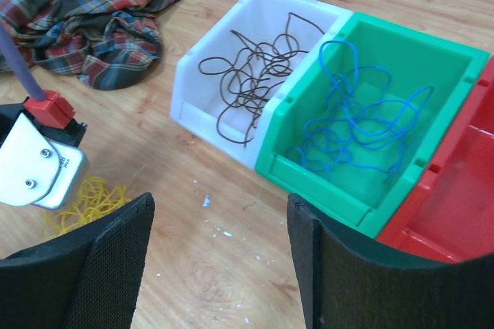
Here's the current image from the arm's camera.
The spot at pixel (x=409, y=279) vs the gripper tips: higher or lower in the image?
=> The spot at pixel (x=409, y=279) is lower in the image.
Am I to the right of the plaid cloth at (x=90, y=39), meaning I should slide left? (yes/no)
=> Yes
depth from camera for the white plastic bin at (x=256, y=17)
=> Its depth is about 349 millimetres.
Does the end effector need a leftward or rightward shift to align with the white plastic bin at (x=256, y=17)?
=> I'd say right.
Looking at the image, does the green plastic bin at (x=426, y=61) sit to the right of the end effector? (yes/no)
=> Yes
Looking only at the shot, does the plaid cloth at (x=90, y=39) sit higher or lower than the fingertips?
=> The plaid cloth at (x=90, y=39) is higher in the shot.
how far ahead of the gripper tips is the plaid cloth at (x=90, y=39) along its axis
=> Approx. 325 millimetres.
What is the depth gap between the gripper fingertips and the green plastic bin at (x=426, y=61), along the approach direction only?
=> 166 millimetres forward.
